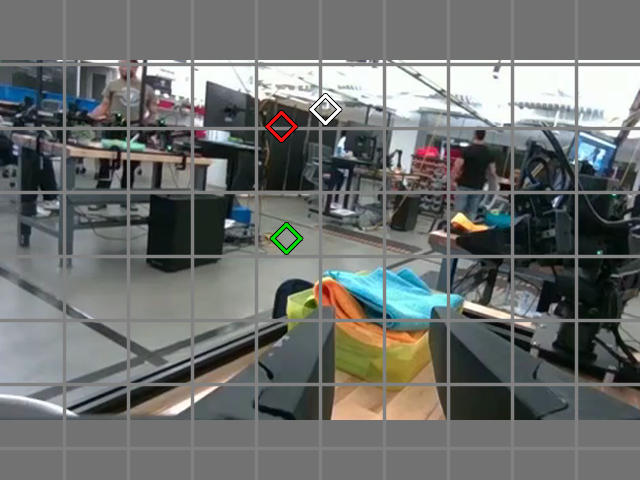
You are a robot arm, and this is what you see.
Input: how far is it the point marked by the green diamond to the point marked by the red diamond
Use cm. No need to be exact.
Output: I'd say 165cm.
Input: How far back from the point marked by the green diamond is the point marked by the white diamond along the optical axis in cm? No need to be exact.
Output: Estimated 82cm.
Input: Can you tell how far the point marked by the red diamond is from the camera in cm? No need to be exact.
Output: The point marked by the red diamond sits about 568cm away.
